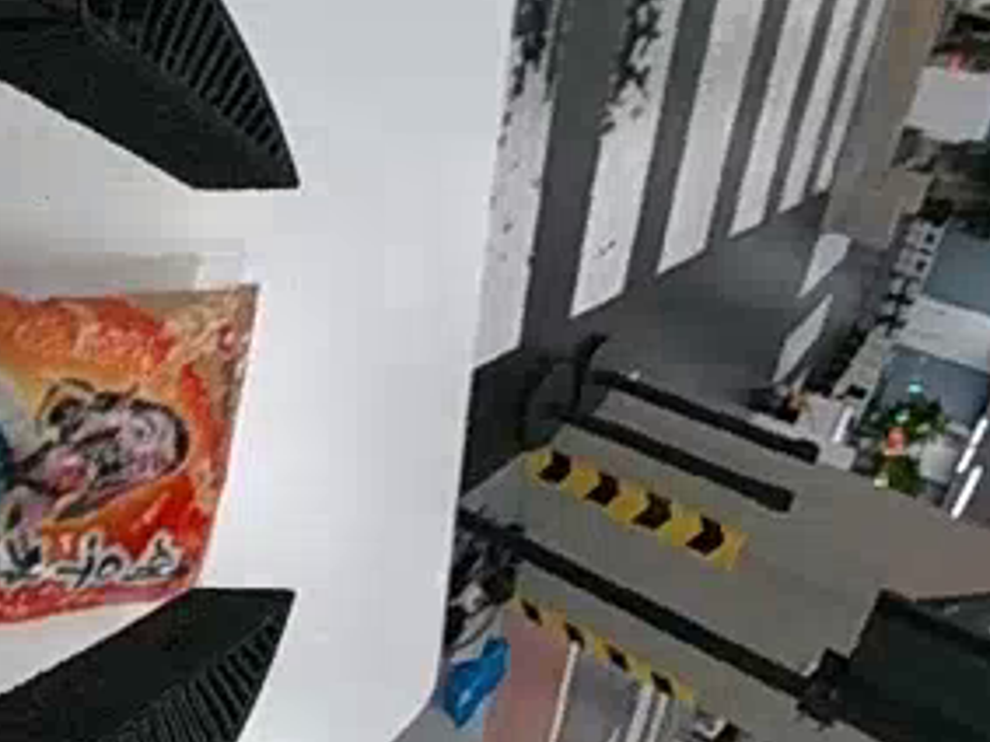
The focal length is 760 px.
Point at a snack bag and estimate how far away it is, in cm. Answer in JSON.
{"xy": [89, 383], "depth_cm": 30.0}
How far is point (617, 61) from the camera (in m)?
2.229
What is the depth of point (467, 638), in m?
2.682
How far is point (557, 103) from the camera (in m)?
2.034
